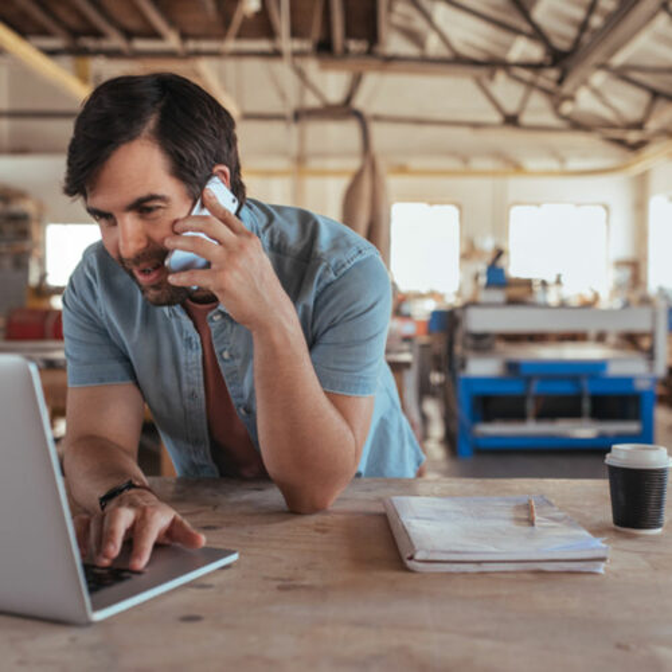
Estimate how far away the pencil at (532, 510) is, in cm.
97.7
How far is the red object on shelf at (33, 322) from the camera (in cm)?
427.3
